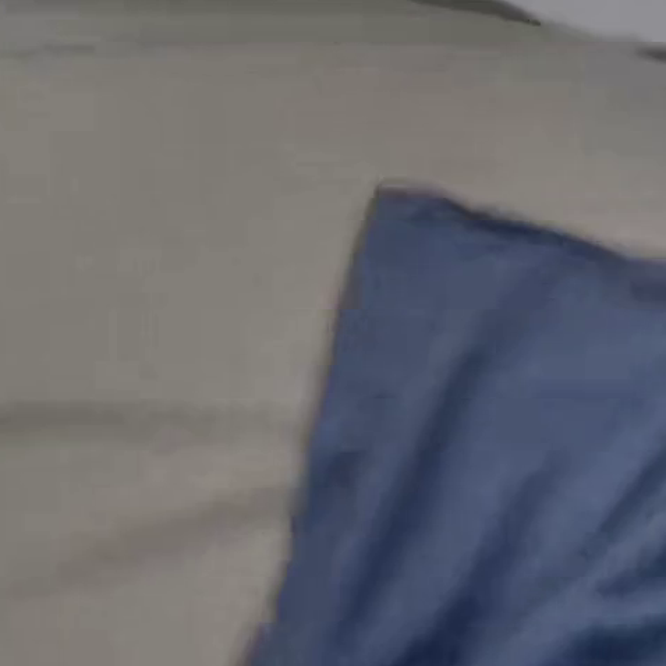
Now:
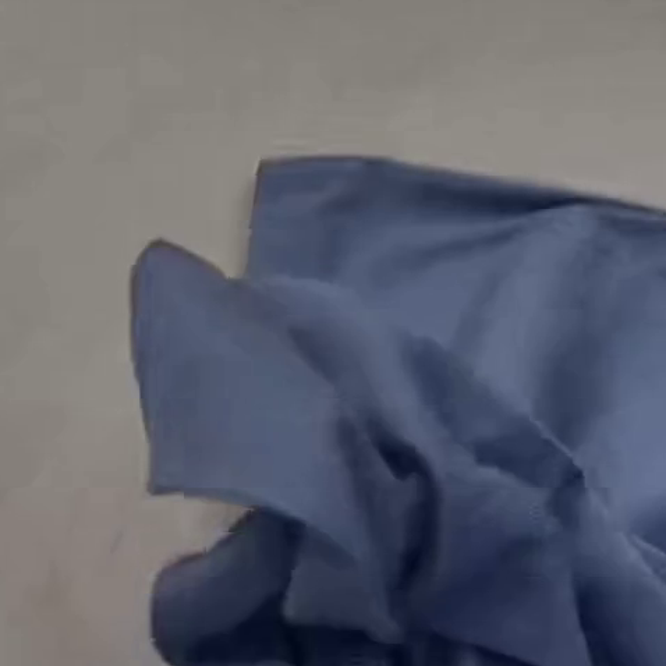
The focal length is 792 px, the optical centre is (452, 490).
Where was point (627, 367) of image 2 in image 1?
[590, 323]
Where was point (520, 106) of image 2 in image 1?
[533, 186]
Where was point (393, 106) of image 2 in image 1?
[452, 182]
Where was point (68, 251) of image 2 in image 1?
[266, 245]
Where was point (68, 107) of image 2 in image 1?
[243, 166]
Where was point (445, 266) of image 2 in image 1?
[487, 269]
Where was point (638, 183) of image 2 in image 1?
[607, 234]
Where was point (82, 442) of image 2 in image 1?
[294, 332]
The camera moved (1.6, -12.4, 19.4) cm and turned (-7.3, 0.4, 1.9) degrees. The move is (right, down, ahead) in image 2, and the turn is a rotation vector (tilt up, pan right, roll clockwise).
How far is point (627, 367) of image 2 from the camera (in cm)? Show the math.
Match in image 1: (590, 323)
Lens distortion: small
Without the rotation = (590, 323) rotated by (7.3, -0.4, -1.9) degrees = (582, 210)
Disparity in y = 210 - 367 = -157 px
Pixels from centre = 210 - 490 = -280 px
Depth = (focal length * move down - pixels from centre * move ahead) / disparity = (792 * (-12.4) - (-280) * 19.4) / (-157) = (-9820.8 - (-5432)) / (-157) = -4388.8 / (-157) = 28.0 cm
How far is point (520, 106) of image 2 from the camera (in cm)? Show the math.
Match in image 1: (533, 186)
Lens distortion: too large to triangulate
Estimated depth ~ 40.2 cm
